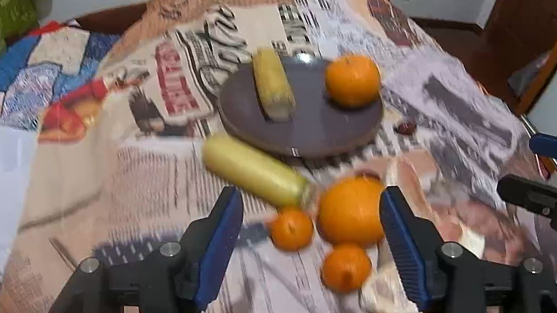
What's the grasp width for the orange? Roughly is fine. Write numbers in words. seven centimetres
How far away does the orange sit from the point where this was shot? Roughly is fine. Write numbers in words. thirty-three centimetres
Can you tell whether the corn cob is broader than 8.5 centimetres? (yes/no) no
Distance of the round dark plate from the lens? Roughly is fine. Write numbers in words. thirty-three centimetres
